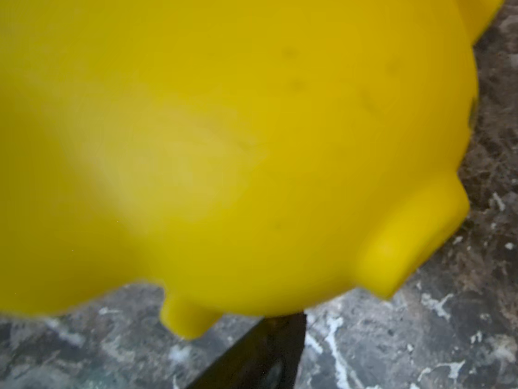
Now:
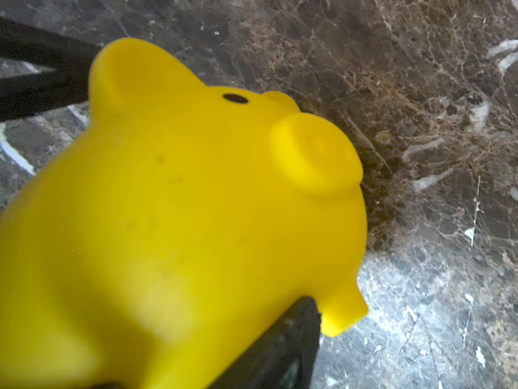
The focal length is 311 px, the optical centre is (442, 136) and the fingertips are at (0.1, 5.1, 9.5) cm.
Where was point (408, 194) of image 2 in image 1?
[504, 69]
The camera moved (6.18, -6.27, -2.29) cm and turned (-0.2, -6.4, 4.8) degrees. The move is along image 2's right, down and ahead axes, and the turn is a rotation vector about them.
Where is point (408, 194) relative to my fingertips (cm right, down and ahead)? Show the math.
Same point in image 1: (504, 69)
Lens distortion: small
Corrected for the turn = (504, 69) rotated by (0.2, 6.4, -4.8) degrees = (535, 59)
Shift in y = 59 - 194 = -135 px
Pixels from centre = 59 - 136 = -77 px
Depth = (focal length · move down - pixels from centre · move ahead) / shift = (311 · (-6.27) - (-77) · (-2.29)) / (-135) = (-1949.97 - 176.33) / (-135) = -2126.3 / (-135) = 15.8 cm
Right of the camera ≈ -1.7 cm
Down from the camera ≈ 2.7 cm
Offset = (right, down, depth) - fingertips = (-1.7, 2.7, 15.8) - (0.1, 5.1, 9.5) = (-1.8, -2.4, 6.3) cm
Between the fingers? no
